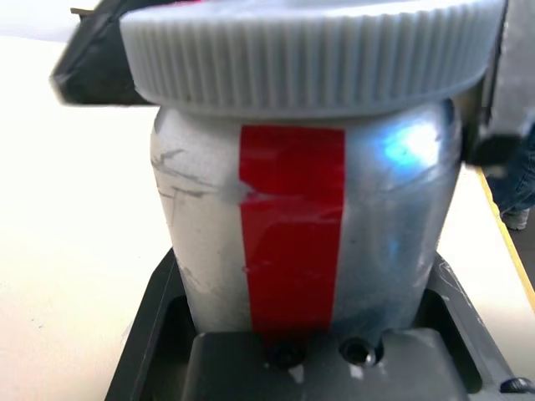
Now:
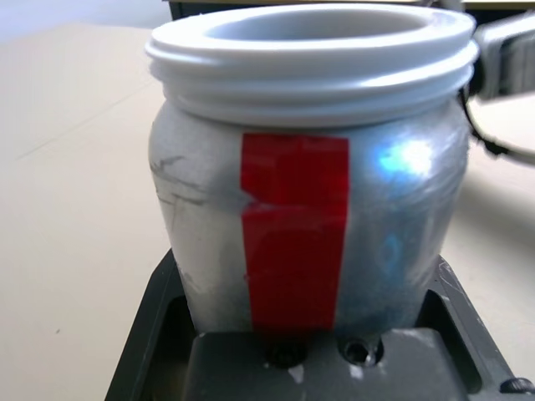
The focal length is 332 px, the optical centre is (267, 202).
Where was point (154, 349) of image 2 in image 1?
on the gripper
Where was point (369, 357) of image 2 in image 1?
on the gripper
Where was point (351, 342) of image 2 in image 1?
on the gripper
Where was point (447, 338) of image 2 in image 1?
on the gripper
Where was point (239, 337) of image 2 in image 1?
on the gripper
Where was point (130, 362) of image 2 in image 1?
on the gripper
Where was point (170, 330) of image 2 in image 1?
on the gripper
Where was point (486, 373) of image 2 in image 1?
on the gripper
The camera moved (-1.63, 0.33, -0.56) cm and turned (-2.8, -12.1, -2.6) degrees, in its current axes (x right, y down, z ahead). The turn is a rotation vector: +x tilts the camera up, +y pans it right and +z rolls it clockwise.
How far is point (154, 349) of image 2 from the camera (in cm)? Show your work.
In image 1: it moves with the camera, so can't triangulate
Depth ≈ 7.1 cm
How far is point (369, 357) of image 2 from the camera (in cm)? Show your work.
In image 1: it moves with the camera, so can't triangulate
Depth ≈ 6.1 cm
